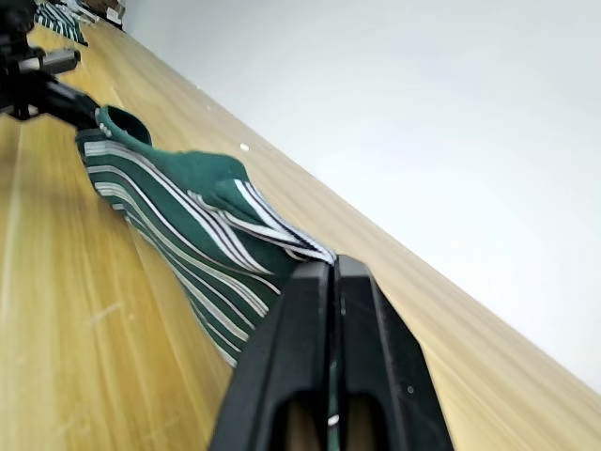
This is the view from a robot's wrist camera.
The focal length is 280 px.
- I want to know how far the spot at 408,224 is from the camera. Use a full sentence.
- Relative to the camera, the spot at 408,224 sits at a depth of 66.9 centimeters.
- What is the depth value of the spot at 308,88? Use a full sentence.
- The z-distance from the camera to the spot at 308,88 is 78.0 centimeters.
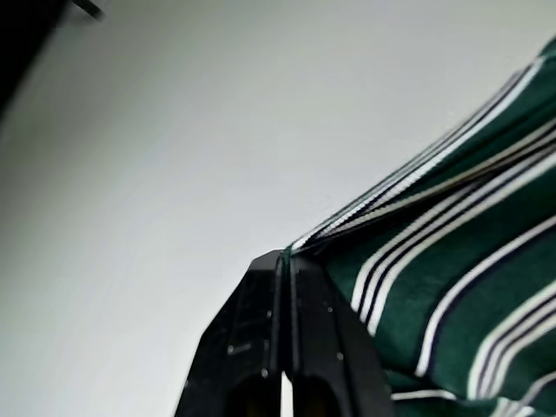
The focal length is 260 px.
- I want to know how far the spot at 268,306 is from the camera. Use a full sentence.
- Relative to the camera, the spot at 268,306 sits at a depth of 6.3 centimeters.
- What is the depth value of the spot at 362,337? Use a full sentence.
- The z-distance from the camera to the spot at 362,337 is 5.8 centimeters.
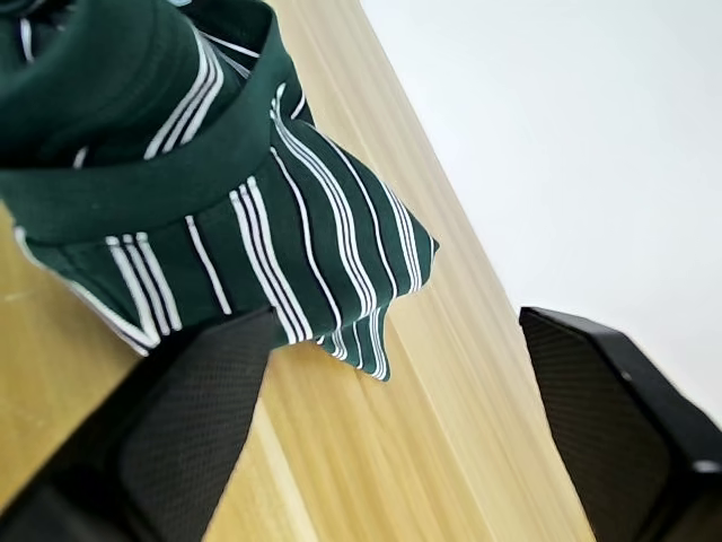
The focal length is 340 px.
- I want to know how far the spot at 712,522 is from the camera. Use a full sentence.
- Relative to the camera, the spot at 712,522 sits at a depth of 4.3 centimeters.
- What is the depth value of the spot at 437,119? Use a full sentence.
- The z-distance from the camera to the spot at 437,119 is 64.0 centimeters.
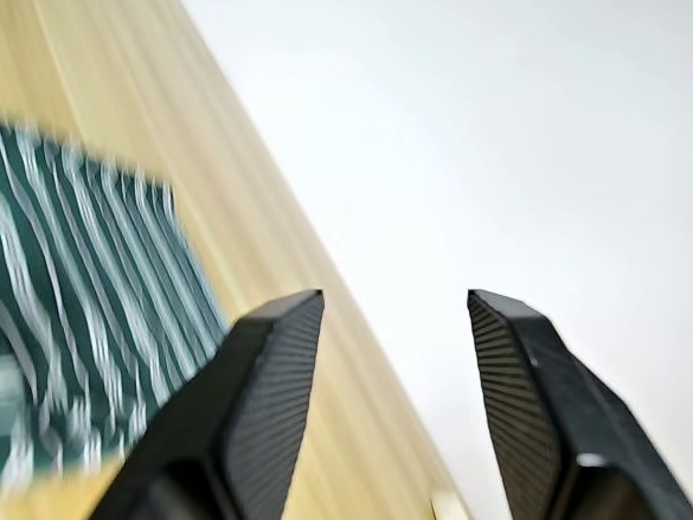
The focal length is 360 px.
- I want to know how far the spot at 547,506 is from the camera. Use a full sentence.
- Relative to the camera, the spot at 547,506 sits at a depth of 5.6 centimeters.
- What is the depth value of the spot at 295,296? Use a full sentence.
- The z-distance from the camera to the spot at 295,296 is 9.3 centimeters.
